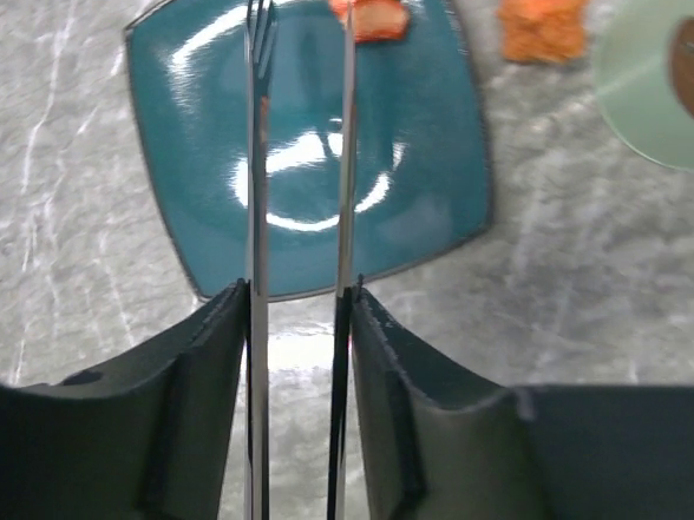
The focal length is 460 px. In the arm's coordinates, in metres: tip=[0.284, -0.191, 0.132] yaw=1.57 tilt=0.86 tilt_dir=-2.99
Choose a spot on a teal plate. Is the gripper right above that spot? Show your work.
Teal plate: pixel (421, 178)
Where the gripper would land: (342, 266)
Error right in the image ≈ 0.041 m
Error up in the image ≈ 0.047 m
Image right, in the arm's axes = (cos(yaw), sin(yaw)) = (cos(1.57), sin(1.57)) = (0.001, 1.000)
Image up, in the arm's axes = (-sin(yaw), cos(yaw)) = (-1.000, 0.001)
Move = error right × image right + error up × image up = 0.041 × (0.001, 1.000) + 0.047 × (-1.000, 0.001) = (-0.047, 0.041) m
Target = tip + move = (0.284, -0.191) + (-0.047, 0.041) = (0.237, -0.150) m
Distance to move = √((-0.047)² + 0.041²) = 0.062 m
Lined up (within 0.02 m)? 0.062 ≥ 0.02, so no
